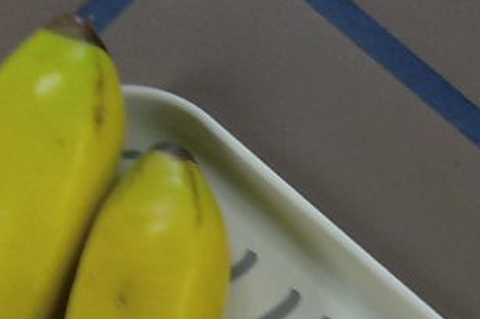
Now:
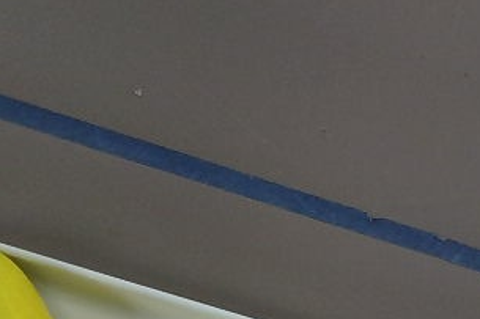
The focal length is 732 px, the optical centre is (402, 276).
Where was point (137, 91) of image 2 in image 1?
out of view
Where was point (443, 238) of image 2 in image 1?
out of view
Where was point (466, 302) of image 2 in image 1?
out of view
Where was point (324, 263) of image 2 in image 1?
out of view
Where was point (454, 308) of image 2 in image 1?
out of view
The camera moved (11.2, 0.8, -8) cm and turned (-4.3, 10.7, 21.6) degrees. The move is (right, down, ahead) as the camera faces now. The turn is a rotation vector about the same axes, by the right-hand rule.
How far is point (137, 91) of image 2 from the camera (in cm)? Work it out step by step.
In image 1: out of view, so can't triangulate
Estimated depth ≈ 30.7 cm
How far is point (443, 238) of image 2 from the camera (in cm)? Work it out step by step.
In image 1: out of view, so can't triangulate
Estimated depth ≈ 32.1 cm
